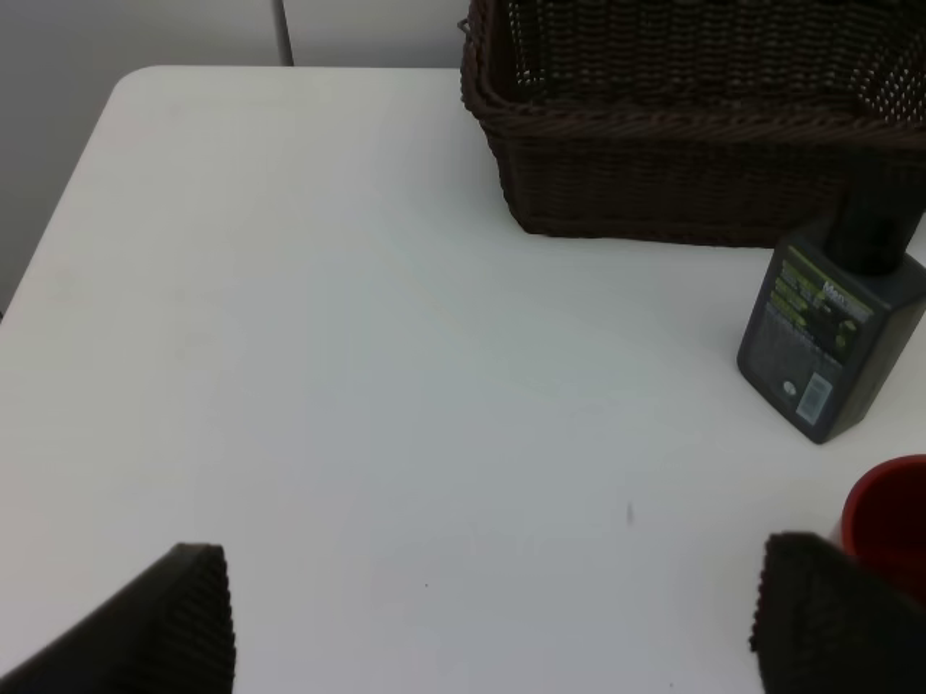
Looking at the deep dark brown wicker basket near (x=689, y=122) and the red round cup near (x=883, y=534), the one lying farther from the gripper's fingertips is the deep dark brown wicker basket.
To align with the gripper, the bottle near (x=841, y=304) must be shifted in the image frame to the left.
Vertical direction in the photo, the bottle near (x=841, y=304) to the deep dark brown wicker basket near (x=689, y=122): up.
